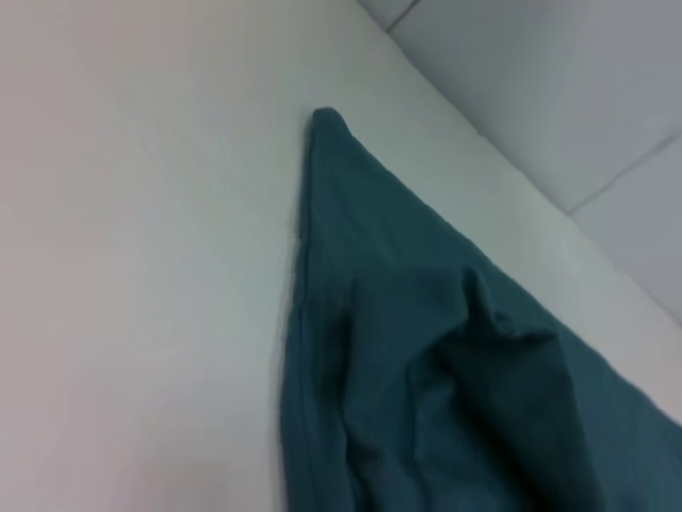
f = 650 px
depth reading for the point at column 652, row 202: 984 mm
the point at column 201, row 49/the point at column 626, row 445 farther from lens: the point at column 626, row 445
the point at column 447, row 258 depth: 495 mm
the point at column 584, row 200 distance from viewpoint: 988 mm
depth at the point at column 549, row 286: 664 mm
3D dist the point at column 652, row 202 to the point at column 500, row 326: 796 mm
